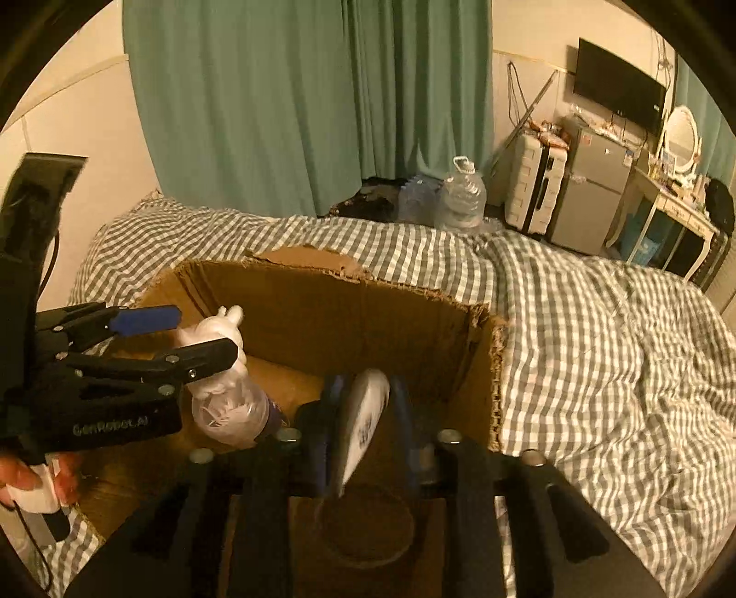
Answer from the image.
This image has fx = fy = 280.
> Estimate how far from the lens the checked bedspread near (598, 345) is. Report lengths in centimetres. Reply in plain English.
The checked bedspread near (598, 345) appears at a camera distance of 26.0 cm.
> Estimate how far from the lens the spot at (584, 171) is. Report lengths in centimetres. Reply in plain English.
The spot at (584, 171) appears at a camera distance of 111.2 cm.
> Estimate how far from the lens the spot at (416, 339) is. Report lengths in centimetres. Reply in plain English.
The spot at (416, 339) appears at a camera distance of 19.4 cm.
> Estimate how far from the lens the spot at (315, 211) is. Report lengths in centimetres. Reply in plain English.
The spot at (315, 211) appears at a camera distance of 157.4 cm.
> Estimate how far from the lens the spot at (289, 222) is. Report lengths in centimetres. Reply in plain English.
The spot at (289, 222) appears at a camera distance of 50.2 cm.
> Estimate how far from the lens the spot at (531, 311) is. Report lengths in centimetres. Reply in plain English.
The spot at (531, 311) appears at a camera distance of 30.1 cm.
